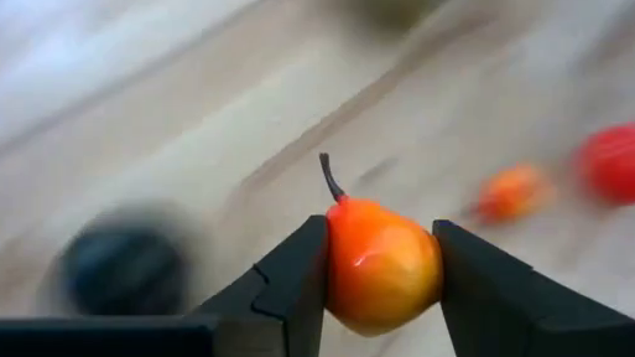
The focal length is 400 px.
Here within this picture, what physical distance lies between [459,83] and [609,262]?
151 mm

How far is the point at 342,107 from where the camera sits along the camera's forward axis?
0.255 metres

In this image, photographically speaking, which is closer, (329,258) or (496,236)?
(329,258)

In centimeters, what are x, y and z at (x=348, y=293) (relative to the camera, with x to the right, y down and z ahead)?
(0.7, 2.6, 9.0)

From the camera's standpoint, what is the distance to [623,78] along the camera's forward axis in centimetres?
30.3

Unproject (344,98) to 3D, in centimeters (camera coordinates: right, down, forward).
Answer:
(1.8, -5.2, 25.8)

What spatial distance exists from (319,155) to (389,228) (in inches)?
5.90

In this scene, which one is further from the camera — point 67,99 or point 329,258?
point 67,99

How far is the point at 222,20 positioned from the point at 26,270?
0.179 meters

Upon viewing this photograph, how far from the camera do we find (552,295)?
0.063 meters

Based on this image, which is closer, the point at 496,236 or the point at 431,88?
the point at 496,236

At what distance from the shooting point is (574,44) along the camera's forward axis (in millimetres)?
308

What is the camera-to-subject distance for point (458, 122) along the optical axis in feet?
0.867

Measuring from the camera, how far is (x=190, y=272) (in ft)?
0.684

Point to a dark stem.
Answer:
(329, 179)

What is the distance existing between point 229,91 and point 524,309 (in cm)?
21.9

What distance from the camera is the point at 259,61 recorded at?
0.258 m

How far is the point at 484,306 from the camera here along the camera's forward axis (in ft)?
0.237
